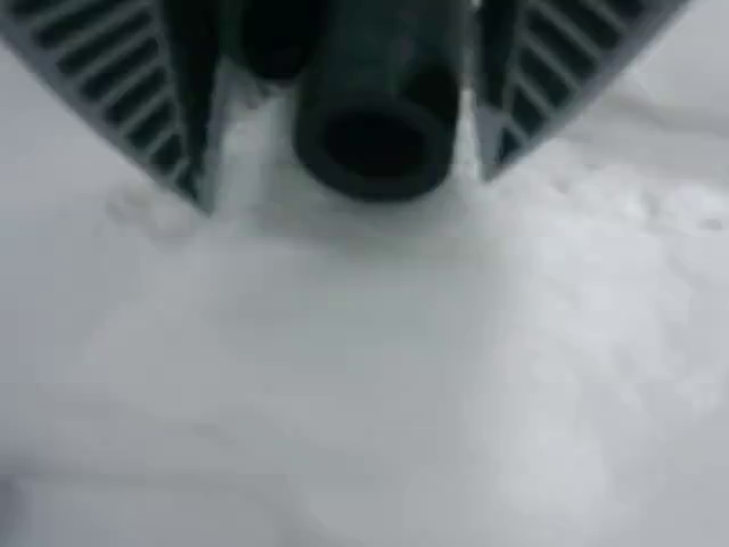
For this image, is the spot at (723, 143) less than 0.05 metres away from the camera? no
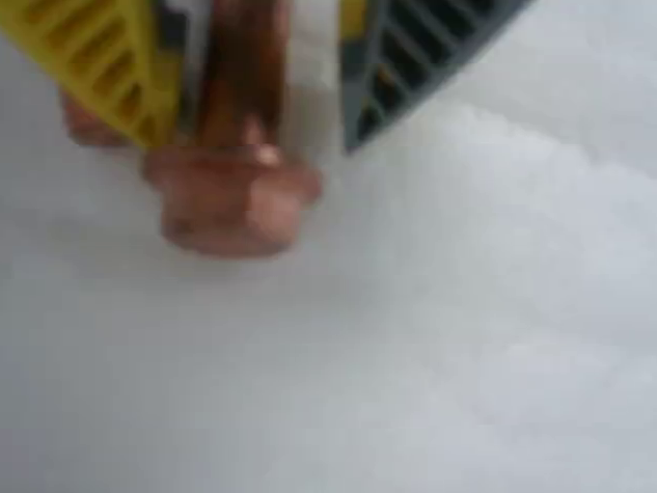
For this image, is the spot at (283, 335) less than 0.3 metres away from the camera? yes
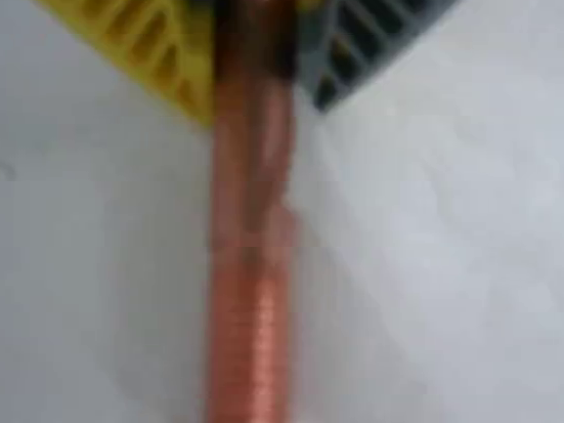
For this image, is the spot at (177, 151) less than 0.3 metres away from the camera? yes
